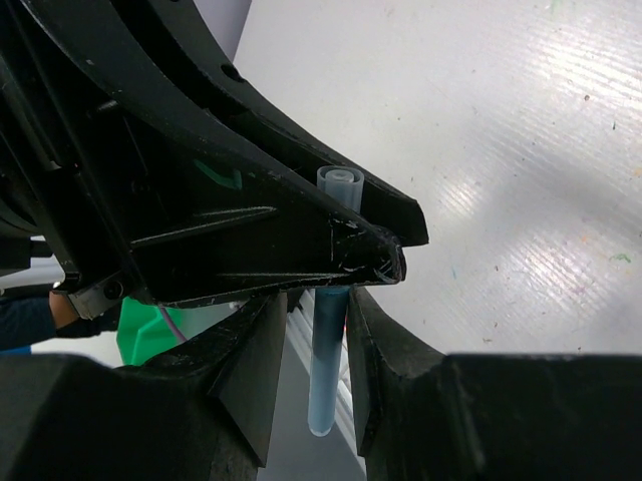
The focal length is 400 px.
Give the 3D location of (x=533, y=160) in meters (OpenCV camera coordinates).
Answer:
(0.142, -0.054, 0.272)

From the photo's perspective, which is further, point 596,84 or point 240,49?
point 240,49

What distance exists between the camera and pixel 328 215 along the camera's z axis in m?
0.10

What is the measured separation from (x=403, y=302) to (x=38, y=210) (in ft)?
0.97

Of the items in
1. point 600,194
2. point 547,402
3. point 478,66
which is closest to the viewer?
point 547,402

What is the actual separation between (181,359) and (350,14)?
0.43 meters

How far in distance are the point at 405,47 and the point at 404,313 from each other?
0.797 ft

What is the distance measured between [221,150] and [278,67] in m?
0.47

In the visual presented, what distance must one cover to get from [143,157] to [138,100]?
24mm

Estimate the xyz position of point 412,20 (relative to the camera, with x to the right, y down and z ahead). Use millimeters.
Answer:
(75, -196, 351)

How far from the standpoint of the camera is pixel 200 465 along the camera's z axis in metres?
0.07

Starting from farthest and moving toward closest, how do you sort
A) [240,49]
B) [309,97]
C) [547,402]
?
[240,49]
[309,97]
[547,402]

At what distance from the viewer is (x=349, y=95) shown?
0.41 metres

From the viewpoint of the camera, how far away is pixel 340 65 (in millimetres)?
427

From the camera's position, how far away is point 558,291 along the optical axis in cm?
26.0

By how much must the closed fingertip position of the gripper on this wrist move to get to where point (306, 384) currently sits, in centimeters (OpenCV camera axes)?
(-2.2, 15.6, 32.1)

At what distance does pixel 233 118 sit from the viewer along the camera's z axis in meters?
0.12

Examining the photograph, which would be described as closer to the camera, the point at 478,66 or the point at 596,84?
the point at 596,84

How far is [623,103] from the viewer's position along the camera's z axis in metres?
0.23

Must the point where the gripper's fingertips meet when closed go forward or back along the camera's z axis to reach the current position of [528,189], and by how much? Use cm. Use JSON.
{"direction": "forward", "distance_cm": 12.6}

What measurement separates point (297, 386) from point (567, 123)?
39.4 cm

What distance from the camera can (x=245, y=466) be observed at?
8.9cm

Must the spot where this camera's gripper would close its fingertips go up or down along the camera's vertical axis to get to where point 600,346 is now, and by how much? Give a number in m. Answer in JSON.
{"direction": "down", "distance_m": 0.048}

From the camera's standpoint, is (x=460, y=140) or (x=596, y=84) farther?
(x=460, y=140)

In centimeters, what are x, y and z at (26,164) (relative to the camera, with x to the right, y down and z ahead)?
(-8.5, -2.1, 11.0)

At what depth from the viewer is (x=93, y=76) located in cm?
9.6

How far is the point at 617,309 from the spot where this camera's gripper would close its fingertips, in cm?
20.0
